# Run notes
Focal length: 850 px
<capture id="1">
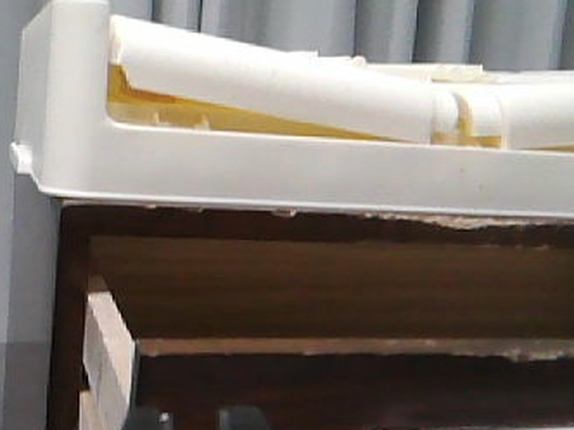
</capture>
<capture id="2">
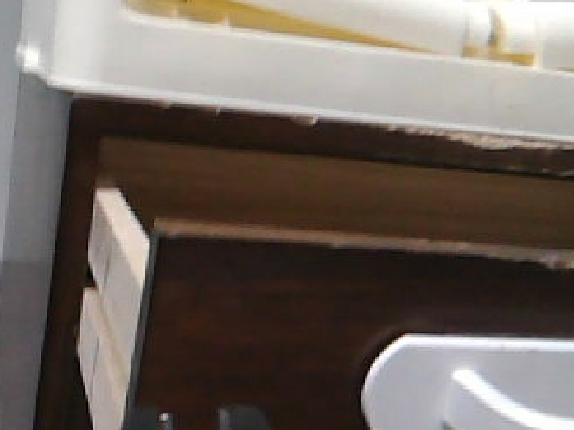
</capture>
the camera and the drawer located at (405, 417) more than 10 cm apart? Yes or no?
yes
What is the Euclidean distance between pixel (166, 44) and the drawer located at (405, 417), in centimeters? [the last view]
15.4 cm
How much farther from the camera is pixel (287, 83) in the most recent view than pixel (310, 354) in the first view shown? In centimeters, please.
10.0 cm
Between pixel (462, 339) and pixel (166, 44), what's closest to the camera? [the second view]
pixel (462, 339)
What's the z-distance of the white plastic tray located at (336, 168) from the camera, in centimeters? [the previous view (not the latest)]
33.5 cm
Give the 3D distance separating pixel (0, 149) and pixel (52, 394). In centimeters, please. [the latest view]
54.9 cm
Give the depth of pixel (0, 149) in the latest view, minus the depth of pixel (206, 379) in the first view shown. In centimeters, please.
59.9 cm
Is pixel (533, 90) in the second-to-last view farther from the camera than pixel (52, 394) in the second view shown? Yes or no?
yes
